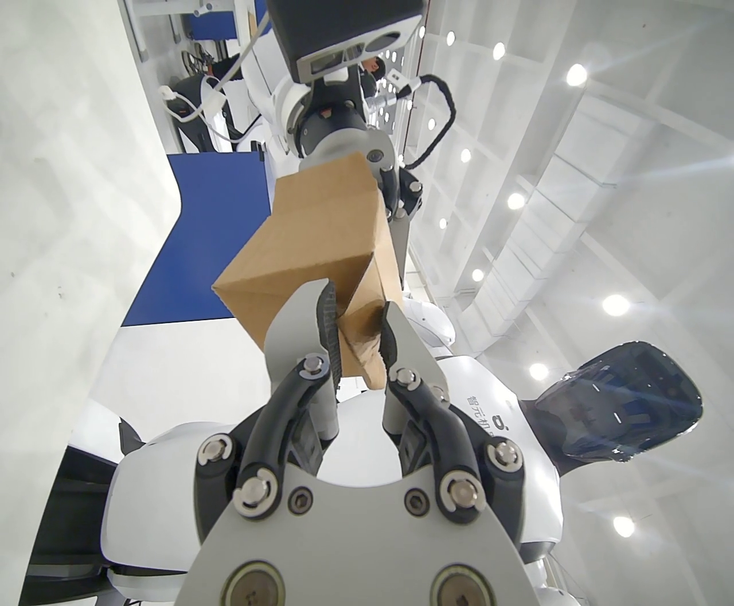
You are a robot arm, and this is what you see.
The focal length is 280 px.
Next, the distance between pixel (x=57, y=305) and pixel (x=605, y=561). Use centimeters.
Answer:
~617.1 centimeters
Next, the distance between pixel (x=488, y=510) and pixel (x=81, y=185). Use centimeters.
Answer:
~46.3 centimeters
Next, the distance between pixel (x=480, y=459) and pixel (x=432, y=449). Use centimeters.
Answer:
~1.5 centimeters
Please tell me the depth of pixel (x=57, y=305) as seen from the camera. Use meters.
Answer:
Somewhere near 0.260 meters.
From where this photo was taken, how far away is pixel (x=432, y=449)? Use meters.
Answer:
Roughly 0.066 meters.
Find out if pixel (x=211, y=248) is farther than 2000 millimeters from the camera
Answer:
No
